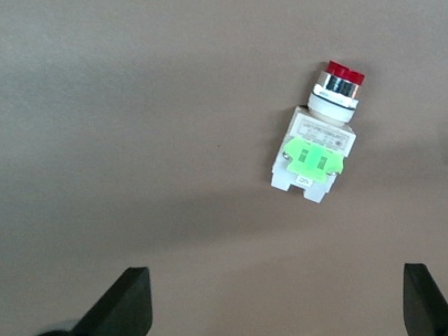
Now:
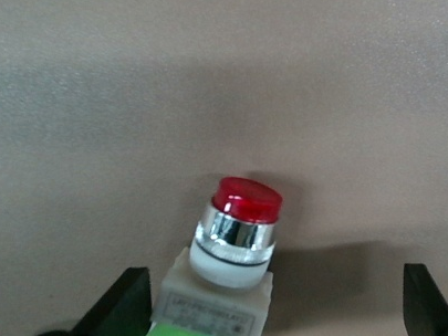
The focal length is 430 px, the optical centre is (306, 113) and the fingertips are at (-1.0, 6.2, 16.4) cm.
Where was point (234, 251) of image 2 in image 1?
[338, 98]
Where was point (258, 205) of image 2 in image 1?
[352, 73]
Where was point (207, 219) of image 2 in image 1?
[321, 80]
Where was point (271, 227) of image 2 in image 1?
[359, 88]
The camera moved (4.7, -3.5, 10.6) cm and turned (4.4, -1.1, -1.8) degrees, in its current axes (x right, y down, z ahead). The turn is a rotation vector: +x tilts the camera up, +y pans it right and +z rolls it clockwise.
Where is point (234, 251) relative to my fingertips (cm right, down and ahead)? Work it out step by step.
Same point in image 1: (338, 98)
Lens distortion: small
Corrected for the turn = (338, 98) rotated by (-4.4, 1.1, 1.8) degrees = (346, 132)
Parallax in y = 132 - 251 = -119 px
Pixels from centre = 132 - 113 = 19 px
Depth = (focal length * move down - pixels from centre * move ahead) / parallax = (430 * (-3.5) - 19 * 10.6) / (-119) = (-1505 - 201.4) / (-119) = -1706.4 / (-119) = 14.3 cm
Right of the camera = (x - centre x) * depth / focal length = (234 - 306) * 14.3 / 430 = -2.4 cm
Down from the camera = (y - centre y) * depth / focal length = (251 - 113) * 14.3 / 430 = 4.6 cm
From the fingertips = (right, down, depth) - fingertips = (-2.4, 4.6, 14.3) - (-1.0, 6.2, 16.4) = (-1.4, -1.6, -2.1) cm
Would the fingertips close on that exact spot? maybe
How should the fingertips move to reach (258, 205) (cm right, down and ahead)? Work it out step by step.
Same point in image 1: (352, 73)
Lens distortion: small
Corrected for the turn = (352, 73) rotated by (-4.4, 1.1, 1.8) degrees = (361, 108)
Parallax in x = 361 - 258 = 103 px
Pixels from centre = 361 - 306 = 55 px
Depth = (focal length * move right - pixels from centre * move ahead) / parallax = (430 * 4.7 - 55 * 10.6) / 103 = (2021 - 583) / 103 = 1438 / 103 = 14.0 cm
Right of the camera = (x - centre x) * depth / focal length = (258 - 306) * 14.0 / 430 = -1.6 cm
Down from the camera = (y - centre y) * depth / focal length = (205 - 113) * 14.0 / 430 = 3.0 cm
From the fingertips = (right, down, depth) - fingertips = (-1.6, 3.0, 14.0) - (-1.0, 6.2, 16.4) = (-0.6, -3.2, -2.4) cm
Would the fingertips close on that exact spot? no
